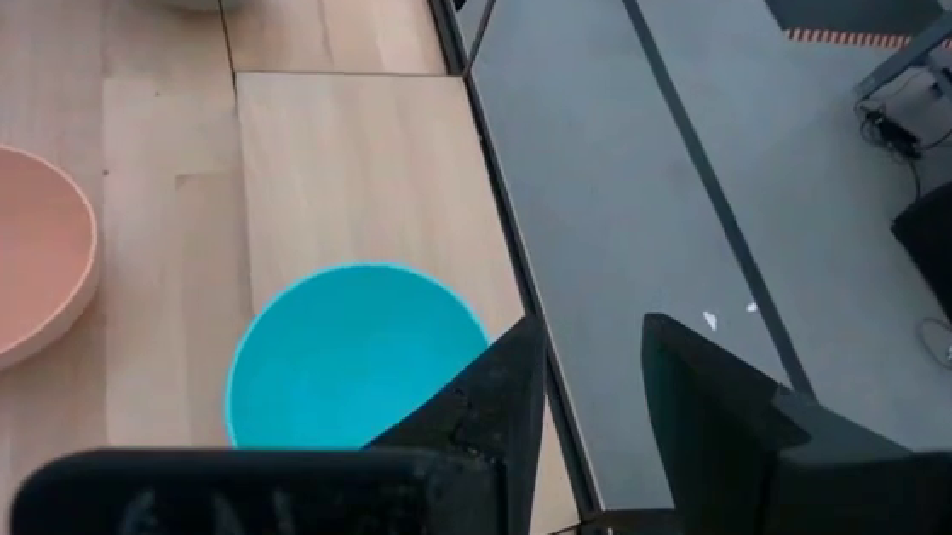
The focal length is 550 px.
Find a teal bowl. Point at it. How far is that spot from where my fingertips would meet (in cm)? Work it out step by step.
Where the fingertips would meet: at (590, 335), depth ≈ 10.9 cm
Teal bowl: at (361, 339), depth ≈ 36.6 cm
Forward = object depth − fingertip depth = 36.6 − 10.9 = 25.7 cm
Right of the fingertips ≈ -12.7 cm
Down from the fingertips ≈ 4.7 cm
Straight-line distance = √(forward² + right² + down²) = √(25.7² + (-12.7)² + 4.7²) = 29.0 cm
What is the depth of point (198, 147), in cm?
46.1
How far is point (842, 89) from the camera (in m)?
2.41
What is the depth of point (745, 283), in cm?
173.6
